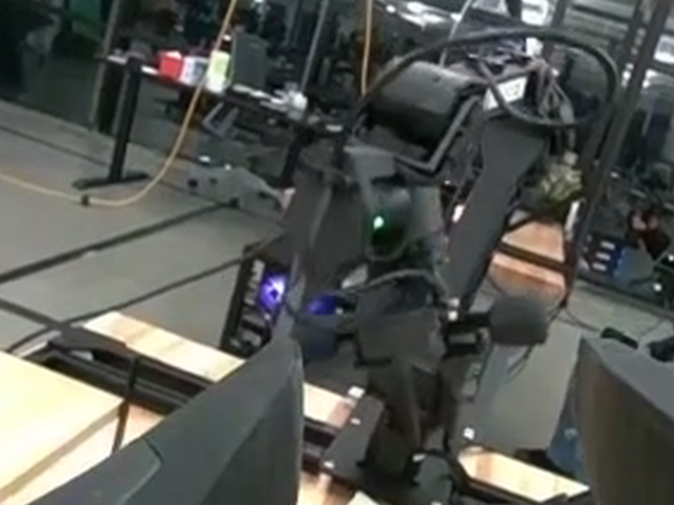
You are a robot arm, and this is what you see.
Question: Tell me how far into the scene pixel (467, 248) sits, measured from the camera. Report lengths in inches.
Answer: 27.9 inches

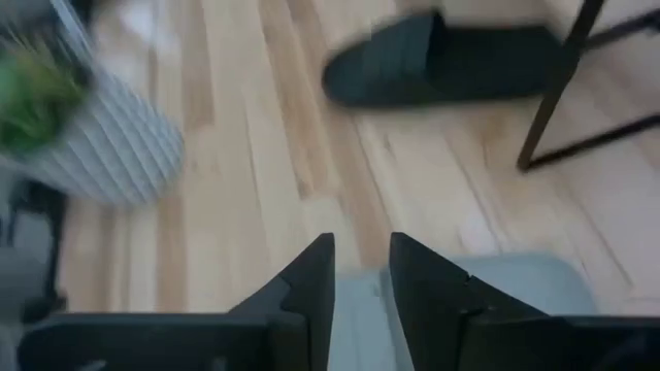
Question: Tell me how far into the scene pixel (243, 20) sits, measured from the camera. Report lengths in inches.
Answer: 19.1 inches

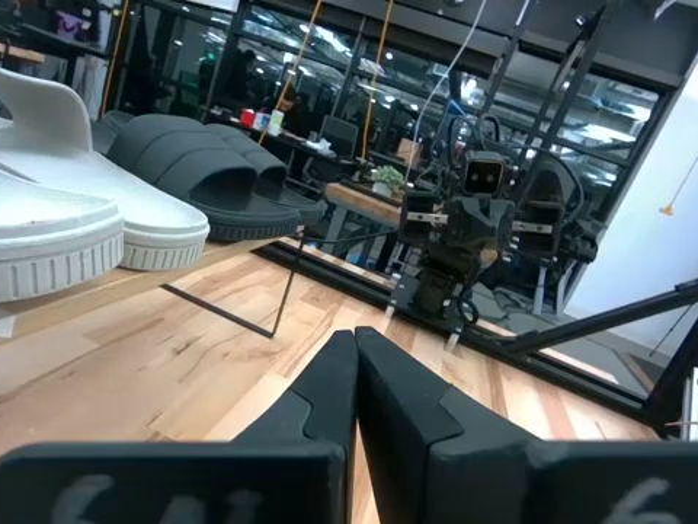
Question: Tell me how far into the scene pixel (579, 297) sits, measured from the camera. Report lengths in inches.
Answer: 193.7 inches

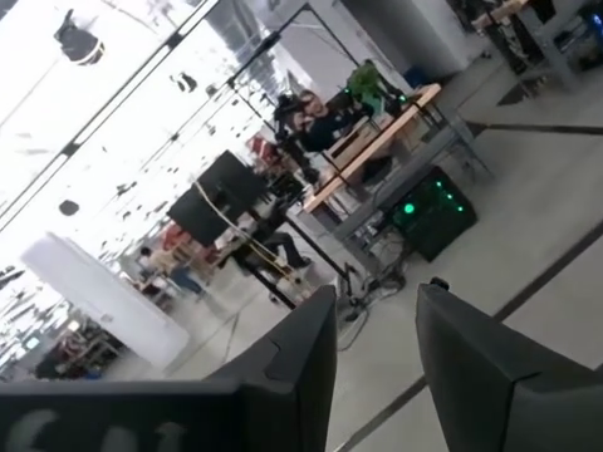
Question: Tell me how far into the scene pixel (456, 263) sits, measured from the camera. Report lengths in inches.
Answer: 98.5 inches

